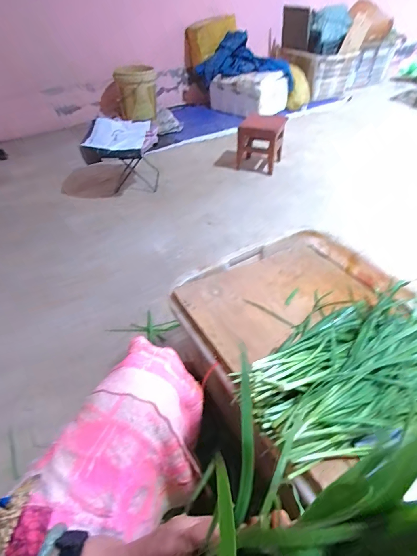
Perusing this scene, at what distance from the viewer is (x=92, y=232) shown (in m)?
1.492

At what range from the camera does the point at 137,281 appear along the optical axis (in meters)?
1.308

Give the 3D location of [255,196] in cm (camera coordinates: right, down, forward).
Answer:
(24.4, -41.7, 165.3)

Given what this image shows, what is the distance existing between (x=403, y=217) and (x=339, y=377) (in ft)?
7.412

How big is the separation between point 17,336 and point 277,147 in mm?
1673

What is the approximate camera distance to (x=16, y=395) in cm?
95.7

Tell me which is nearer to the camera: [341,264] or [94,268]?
[341,264]

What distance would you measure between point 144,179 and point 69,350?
116.9cm

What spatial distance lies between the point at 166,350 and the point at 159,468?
6.90 inches

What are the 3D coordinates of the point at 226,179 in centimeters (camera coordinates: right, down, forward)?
(10.5, -57.6, 188.2)

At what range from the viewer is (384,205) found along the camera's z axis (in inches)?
91.42

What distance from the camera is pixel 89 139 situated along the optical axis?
5.253 feet

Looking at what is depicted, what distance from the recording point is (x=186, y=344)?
3.403 ft

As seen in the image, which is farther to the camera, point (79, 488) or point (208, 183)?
point (208, 183)

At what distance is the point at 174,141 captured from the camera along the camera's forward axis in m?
2.430

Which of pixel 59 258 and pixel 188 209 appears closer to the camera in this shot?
pixel 59 258

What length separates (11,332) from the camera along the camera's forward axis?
1.153 metres

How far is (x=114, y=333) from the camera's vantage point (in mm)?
1082

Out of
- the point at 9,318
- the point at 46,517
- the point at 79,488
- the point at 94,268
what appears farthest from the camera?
the point at 94,268

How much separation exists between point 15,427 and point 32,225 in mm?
1071

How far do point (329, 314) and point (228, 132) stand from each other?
2.086 meters

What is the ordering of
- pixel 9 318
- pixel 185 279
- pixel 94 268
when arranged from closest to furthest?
1. pixel 185 279
2. pixel 9 318
3. pixel 94 268

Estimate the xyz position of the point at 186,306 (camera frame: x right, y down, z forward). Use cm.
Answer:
(-4.5, 5.8, 66.1)
